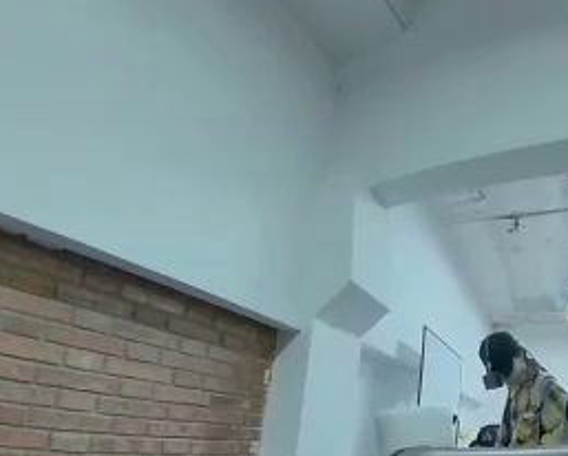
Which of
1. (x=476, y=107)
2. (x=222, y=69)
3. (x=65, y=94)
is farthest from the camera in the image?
(x=476, y=107)

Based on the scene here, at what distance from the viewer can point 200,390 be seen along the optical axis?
1.043m

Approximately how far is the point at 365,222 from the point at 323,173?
0.386 metres

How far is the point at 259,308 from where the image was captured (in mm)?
1187

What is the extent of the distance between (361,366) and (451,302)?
2198 mm

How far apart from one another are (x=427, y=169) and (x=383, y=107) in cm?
53.5

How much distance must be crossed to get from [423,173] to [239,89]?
2.836ft

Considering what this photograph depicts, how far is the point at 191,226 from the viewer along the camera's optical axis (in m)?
1.052

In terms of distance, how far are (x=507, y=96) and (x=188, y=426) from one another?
1916mm

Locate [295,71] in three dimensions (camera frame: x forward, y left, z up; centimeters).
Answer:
(184.0, -6.2, 83.6)

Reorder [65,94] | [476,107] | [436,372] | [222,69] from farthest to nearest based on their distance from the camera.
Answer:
[436,372] → [476,107] → [222,69] → [65,94]

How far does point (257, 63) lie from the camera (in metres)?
1.591

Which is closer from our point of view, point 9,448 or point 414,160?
point 9,448

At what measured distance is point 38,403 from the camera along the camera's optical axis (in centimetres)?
65.2

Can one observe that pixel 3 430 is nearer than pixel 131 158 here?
Yes

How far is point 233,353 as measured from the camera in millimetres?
1207

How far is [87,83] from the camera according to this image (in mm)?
902

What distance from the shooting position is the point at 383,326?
1.971m

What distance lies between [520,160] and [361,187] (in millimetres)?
697

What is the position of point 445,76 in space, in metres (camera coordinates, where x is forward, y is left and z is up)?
(1.714, -0.816, 0.822)

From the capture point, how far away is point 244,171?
131.3 cm

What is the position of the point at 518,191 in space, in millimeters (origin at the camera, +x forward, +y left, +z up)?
(3060, -2261, 485)

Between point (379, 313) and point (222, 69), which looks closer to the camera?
point (222, 69)
